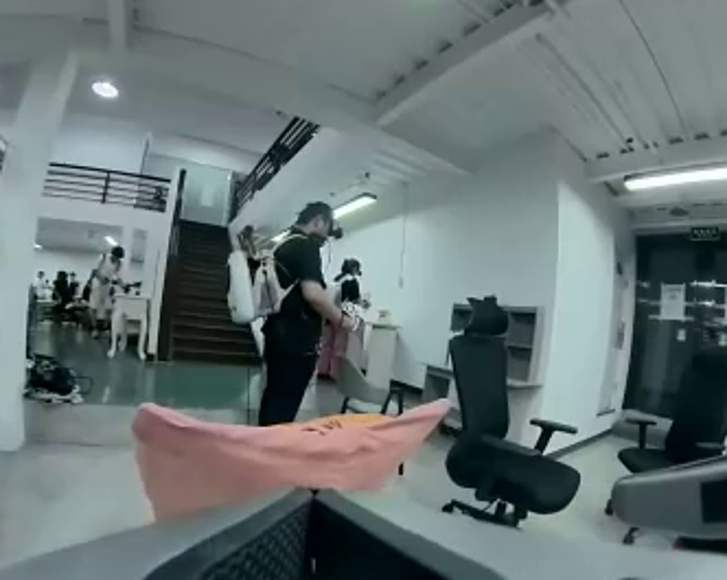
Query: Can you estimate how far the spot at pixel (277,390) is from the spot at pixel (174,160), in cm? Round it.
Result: Straight line: 756 centimetres.
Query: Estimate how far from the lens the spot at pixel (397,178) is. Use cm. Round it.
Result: I'd estimate 407 centimetres.
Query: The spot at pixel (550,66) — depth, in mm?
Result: Approximately 1969 millimetres.
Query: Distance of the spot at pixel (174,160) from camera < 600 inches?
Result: yep
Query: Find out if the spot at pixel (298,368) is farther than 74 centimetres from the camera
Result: yep
